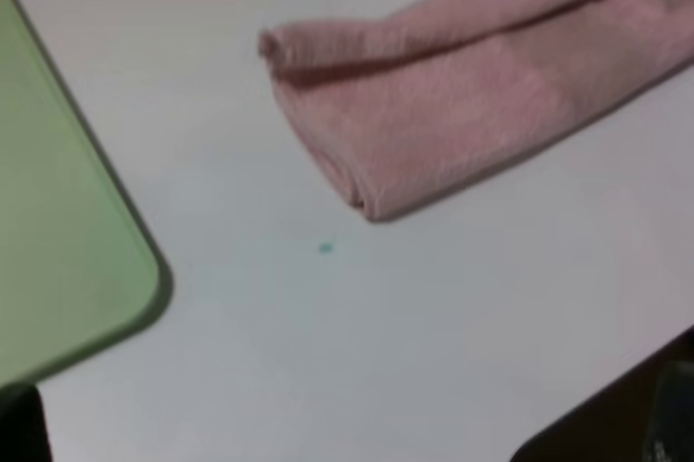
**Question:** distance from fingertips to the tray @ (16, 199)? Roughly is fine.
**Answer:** 39 centimeters

